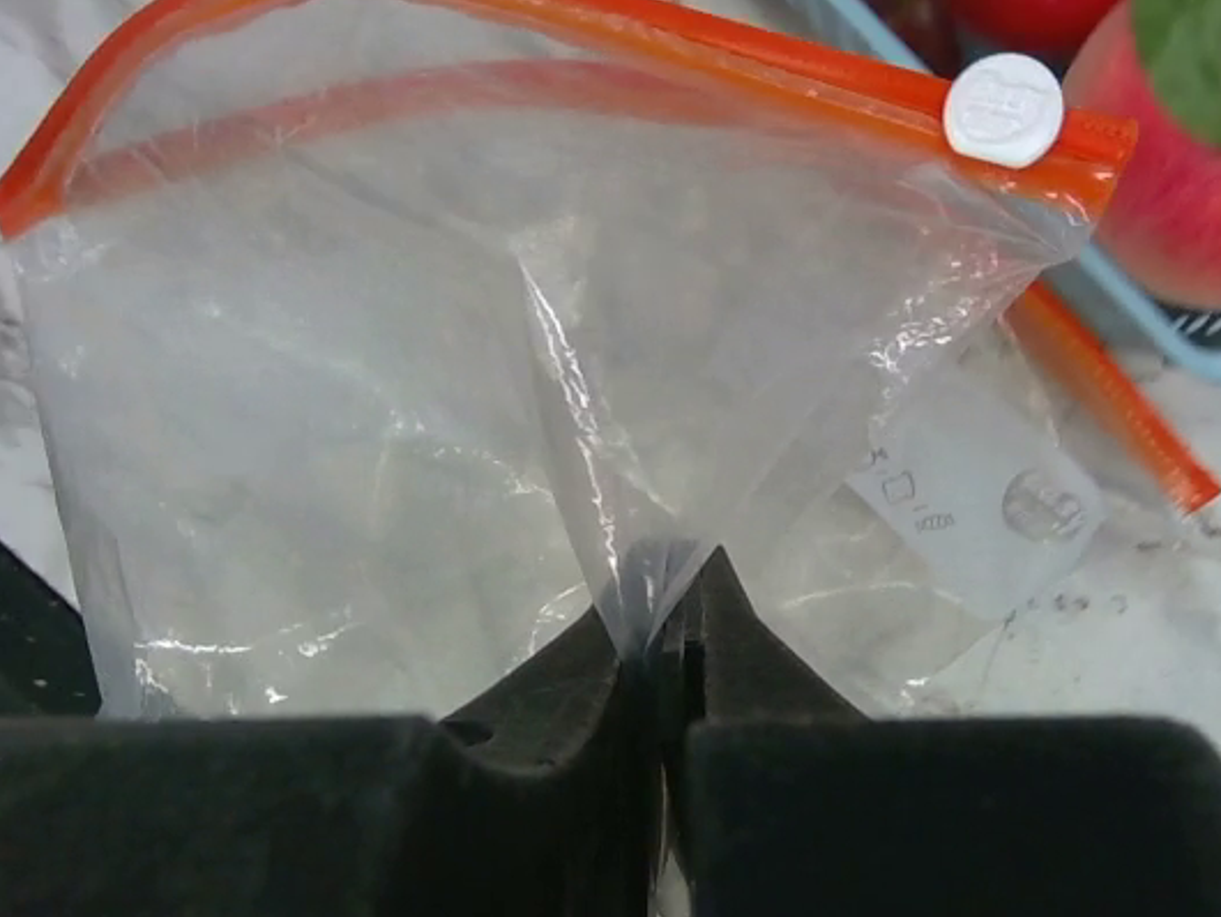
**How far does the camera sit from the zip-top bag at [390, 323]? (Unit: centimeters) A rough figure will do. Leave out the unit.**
22

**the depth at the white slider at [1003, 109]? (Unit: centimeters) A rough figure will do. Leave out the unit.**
13

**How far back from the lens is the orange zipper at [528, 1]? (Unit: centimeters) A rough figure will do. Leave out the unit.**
14

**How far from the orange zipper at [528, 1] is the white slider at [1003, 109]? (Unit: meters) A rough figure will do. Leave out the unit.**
0.07

